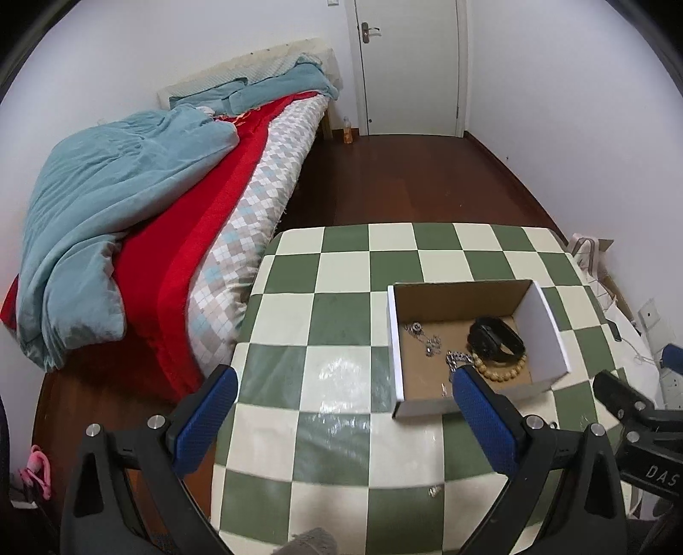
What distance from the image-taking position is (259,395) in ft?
0.89

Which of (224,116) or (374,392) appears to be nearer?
(374,392)

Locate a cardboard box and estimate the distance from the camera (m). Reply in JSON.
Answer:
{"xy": [397, 341], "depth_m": 0.223}

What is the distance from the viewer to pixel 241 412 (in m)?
0.26

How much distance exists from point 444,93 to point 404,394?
2322 millimetres

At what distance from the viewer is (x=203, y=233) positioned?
1.348 ft

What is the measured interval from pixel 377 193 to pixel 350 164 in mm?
439

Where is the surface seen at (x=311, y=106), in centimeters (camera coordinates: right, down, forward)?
(-17.1, -97.0, 113.3)

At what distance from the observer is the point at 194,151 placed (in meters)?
0.55

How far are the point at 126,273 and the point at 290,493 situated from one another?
0.43 m

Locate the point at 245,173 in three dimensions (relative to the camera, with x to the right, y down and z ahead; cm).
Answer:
(-24.6, -28.9, 57.6)

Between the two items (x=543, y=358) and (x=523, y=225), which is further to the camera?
(x=523, y=225)

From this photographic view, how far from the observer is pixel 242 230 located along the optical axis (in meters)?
0.46

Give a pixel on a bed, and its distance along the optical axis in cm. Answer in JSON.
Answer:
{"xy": [149, 205], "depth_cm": 43.6}

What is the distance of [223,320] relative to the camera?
34.9cm

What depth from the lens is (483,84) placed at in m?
1.27

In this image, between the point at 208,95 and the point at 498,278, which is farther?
the point at 208,95

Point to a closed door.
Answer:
(410,64)

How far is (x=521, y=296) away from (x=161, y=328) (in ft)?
1.64

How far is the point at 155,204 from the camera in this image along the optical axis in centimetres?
44.8
